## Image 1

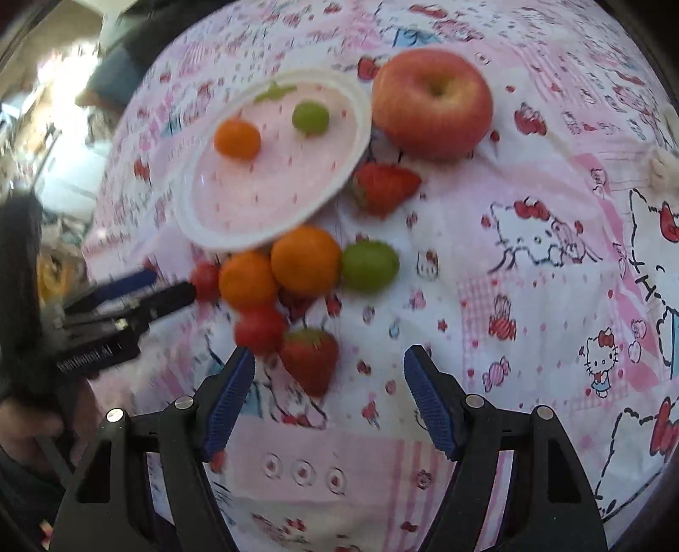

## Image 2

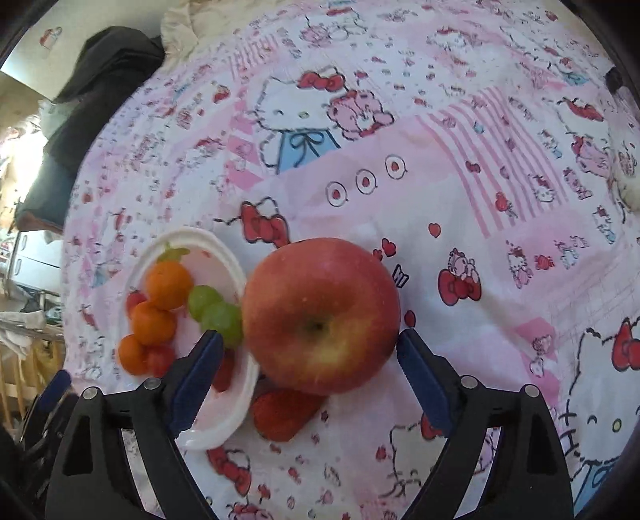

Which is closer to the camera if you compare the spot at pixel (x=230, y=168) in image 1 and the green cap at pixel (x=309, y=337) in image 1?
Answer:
That would be the green cap at pixel (x=309, y=337) in image 1.
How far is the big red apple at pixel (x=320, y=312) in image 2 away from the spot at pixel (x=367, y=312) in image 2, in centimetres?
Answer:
Roughly 1.9 cm in a straight line.
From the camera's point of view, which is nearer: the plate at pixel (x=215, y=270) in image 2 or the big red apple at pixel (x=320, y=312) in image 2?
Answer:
The big red apple is closer to the camera.
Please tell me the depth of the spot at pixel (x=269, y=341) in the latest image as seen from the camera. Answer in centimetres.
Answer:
Looks like 10.5 cm.
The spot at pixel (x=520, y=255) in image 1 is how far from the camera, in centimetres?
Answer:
About 10.8 cm.
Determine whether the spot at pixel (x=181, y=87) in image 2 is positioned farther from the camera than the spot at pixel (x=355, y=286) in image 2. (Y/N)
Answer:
Y
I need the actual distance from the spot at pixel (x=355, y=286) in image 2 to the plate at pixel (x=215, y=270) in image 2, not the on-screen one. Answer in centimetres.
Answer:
I'd say 13.3 cm.
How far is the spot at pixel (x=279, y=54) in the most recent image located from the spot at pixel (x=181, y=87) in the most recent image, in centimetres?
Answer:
The distance is about 25.6 cm.
